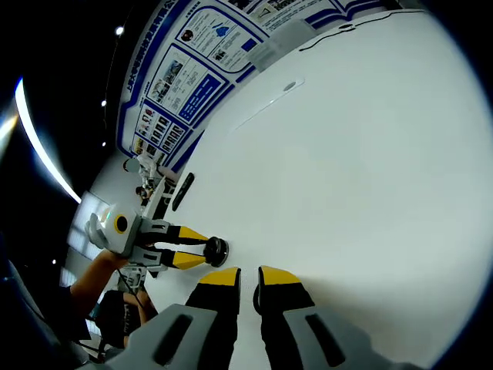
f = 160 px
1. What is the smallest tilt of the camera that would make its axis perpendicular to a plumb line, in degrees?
29 degrees
